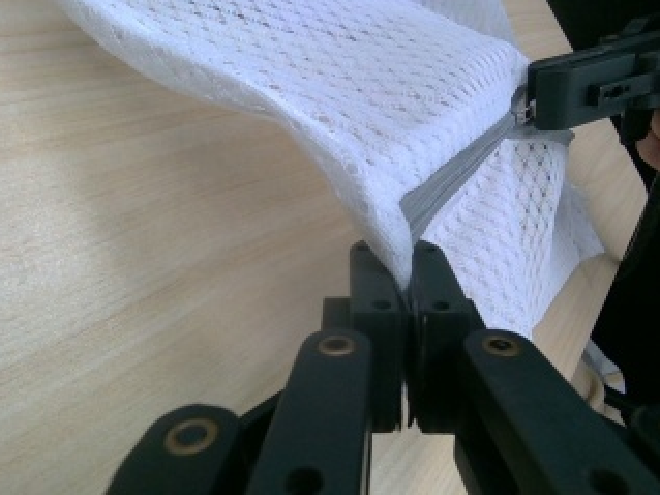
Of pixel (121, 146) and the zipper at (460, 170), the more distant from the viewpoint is the zipper at (460, 170).
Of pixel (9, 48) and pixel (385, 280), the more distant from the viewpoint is pixel (9, 48).
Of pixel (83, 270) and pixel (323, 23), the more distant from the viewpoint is pixel (323, 23).
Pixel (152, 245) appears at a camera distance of 0.128 m.
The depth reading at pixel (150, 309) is 0.122 m.
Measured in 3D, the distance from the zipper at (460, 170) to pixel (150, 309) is 0.107 m.
